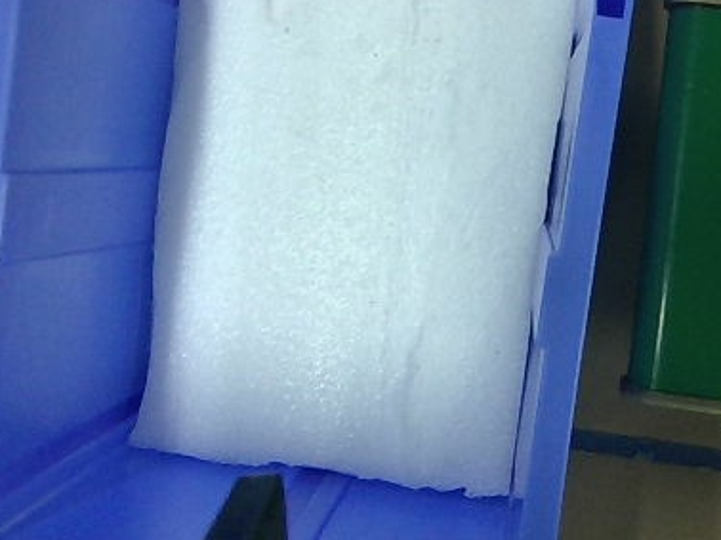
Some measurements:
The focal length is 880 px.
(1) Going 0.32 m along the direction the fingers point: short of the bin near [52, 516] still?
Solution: no
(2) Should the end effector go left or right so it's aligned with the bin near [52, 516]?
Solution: left
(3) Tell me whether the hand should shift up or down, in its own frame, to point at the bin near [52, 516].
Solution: down
